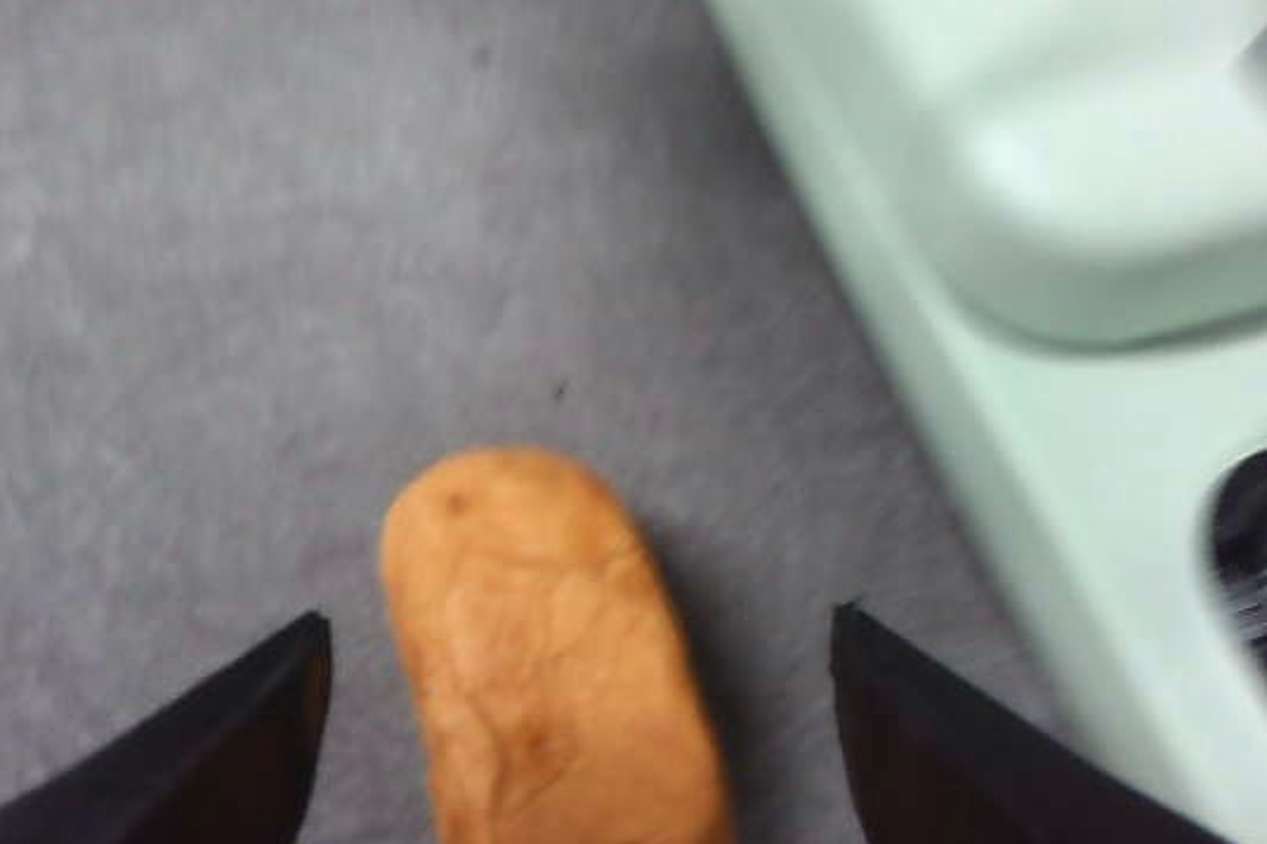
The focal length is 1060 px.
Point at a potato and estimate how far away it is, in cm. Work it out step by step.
Pixel: (576, 783)
Opposite edges: (424, 734), (691, 675)
Span in the image = sqrt((691 - 424)^2 + (734 - 675)^2) = 273 px
Real span: about 4.5 cm
Depth = focal length * real span / span in the image = 1060 * 4.5 / 273 = 17.5 cm
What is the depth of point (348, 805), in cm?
20.7
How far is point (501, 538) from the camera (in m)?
0.188
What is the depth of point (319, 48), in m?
0.301
